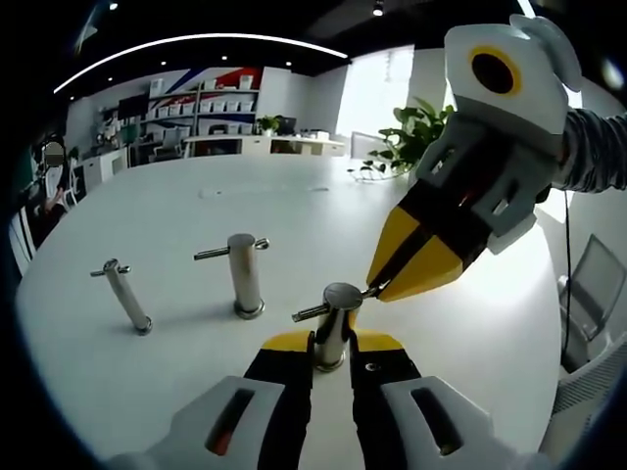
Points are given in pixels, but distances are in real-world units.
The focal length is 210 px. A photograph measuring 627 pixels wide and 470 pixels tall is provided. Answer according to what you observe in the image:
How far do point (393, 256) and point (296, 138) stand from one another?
10.889 ft

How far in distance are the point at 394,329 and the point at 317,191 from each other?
36.6cm

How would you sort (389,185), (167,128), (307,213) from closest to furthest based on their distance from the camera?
(307,213)
(389,185)
(167,128)

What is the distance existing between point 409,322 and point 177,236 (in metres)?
0.290

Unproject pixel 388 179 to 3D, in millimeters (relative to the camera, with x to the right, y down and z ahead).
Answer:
(246, -237, 781)

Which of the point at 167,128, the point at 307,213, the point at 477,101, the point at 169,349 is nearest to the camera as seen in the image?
the point at 477,101

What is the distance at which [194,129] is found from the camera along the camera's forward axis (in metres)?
3.548

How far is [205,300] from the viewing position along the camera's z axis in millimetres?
153

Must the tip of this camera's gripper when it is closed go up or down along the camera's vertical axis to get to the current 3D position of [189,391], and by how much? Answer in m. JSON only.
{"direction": "down", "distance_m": 0.038}

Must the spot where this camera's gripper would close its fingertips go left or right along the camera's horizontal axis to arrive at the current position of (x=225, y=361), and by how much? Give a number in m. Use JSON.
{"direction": "left", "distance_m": 0.072}

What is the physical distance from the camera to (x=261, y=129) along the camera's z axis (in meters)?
2.892

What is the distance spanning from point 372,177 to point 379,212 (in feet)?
1.208

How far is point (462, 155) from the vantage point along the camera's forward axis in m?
0.095

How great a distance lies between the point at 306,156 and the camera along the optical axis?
99.9 cm

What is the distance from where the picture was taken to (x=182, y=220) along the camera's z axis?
0.856 ft

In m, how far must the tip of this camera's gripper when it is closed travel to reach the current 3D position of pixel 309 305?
0.061

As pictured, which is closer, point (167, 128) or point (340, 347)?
point (340, 347)

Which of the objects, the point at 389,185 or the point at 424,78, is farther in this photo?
the point at 424,78

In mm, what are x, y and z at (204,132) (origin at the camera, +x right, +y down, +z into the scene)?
(-2864, -2489, 3771)

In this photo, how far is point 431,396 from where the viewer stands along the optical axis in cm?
4.5

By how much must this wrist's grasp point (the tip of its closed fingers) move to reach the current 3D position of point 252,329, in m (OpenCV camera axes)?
(-0.060, 0.010, 0.025)

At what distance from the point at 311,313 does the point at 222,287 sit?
116 mm

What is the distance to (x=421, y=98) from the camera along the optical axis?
6.784 ft

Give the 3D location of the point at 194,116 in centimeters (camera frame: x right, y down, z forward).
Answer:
(-299.4, -278.6, 337.2)

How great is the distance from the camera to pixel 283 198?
0.395 metres

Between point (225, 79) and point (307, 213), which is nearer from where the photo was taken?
point (307, 213)

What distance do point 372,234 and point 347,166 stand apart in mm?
642
